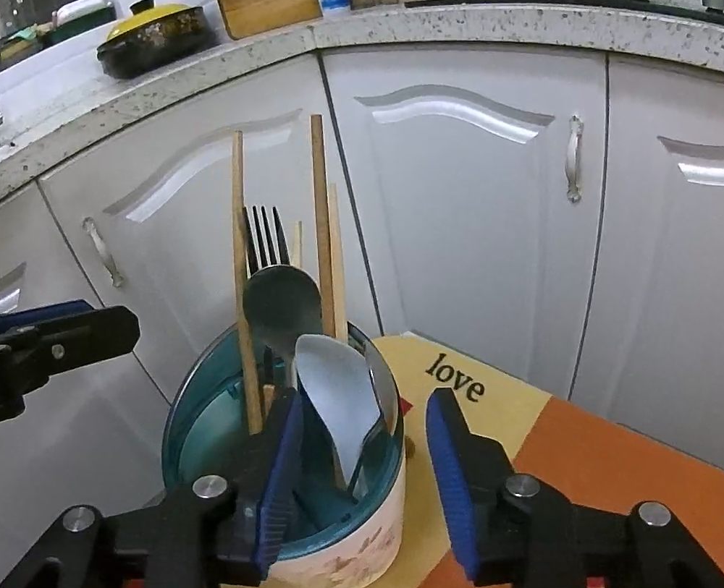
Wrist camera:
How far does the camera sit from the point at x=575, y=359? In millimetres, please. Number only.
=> 651
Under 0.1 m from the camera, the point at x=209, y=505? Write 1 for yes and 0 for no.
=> 1
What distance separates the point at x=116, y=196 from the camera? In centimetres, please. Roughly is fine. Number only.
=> 51
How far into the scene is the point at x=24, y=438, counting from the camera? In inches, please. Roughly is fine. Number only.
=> 19
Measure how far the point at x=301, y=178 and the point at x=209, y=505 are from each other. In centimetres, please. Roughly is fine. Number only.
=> 70
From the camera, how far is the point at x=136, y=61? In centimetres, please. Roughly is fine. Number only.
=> 73
